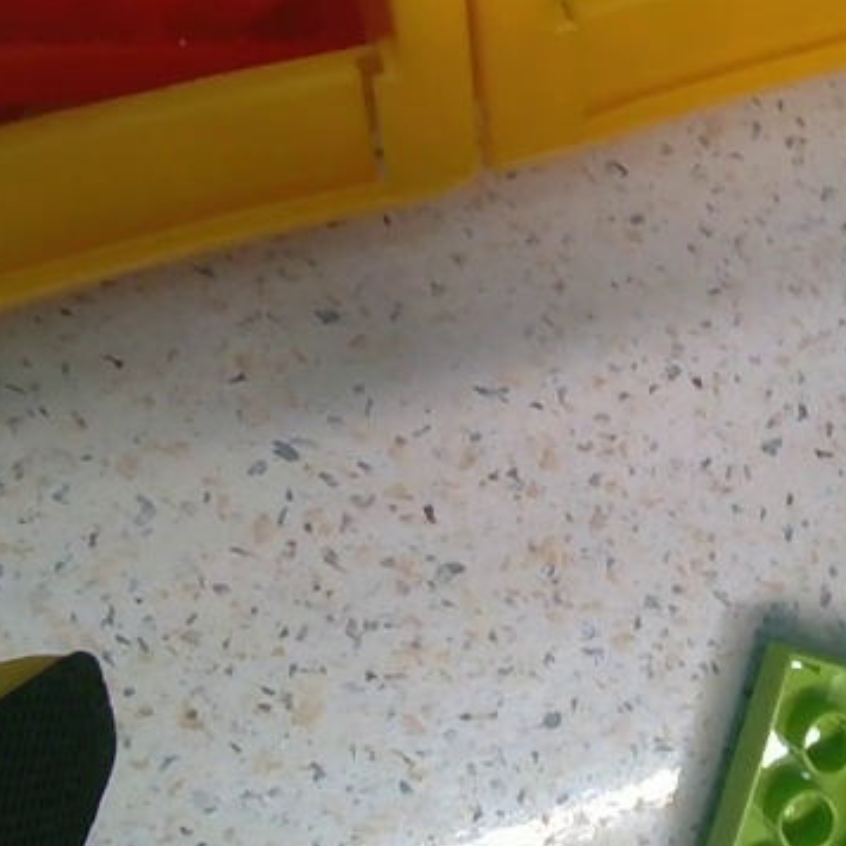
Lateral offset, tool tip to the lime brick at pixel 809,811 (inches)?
right: 2.1
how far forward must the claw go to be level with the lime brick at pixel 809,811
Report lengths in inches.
2.3
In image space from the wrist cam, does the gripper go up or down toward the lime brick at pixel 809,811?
down
